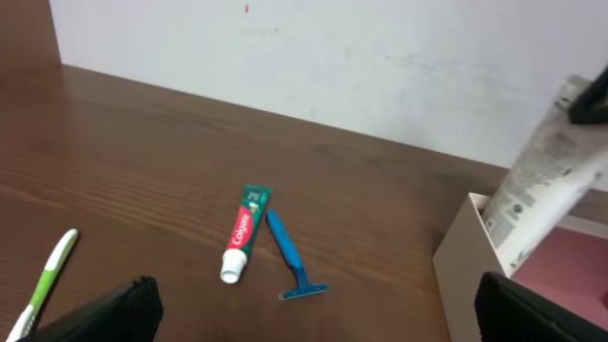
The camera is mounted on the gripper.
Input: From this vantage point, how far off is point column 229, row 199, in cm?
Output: Somewhere near 39.0 centimeters.
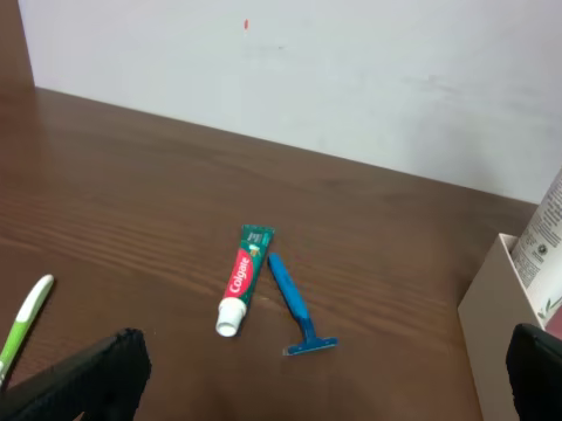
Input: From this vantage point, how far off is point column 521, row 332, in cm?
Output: Somewhere near 8.3 centimeters.
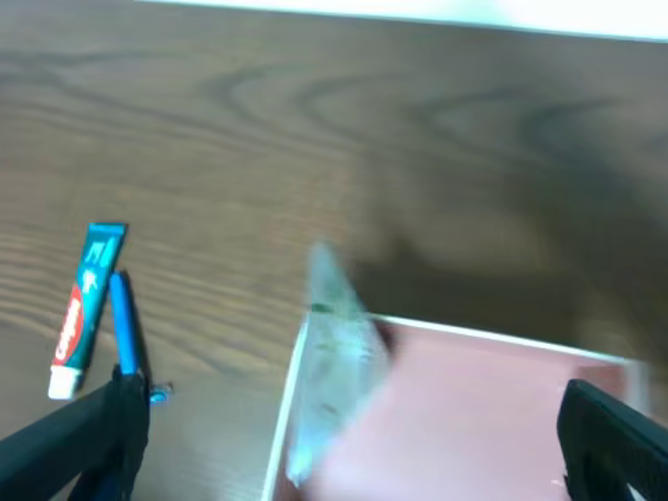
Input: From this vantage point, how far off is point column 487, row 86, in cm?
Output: Somewhere near 39.7 centimeters.
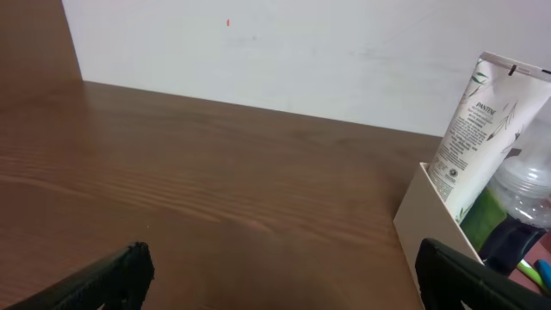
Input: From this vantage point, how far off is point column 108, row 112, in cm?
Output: Somewhere near 53.5 centimeters.
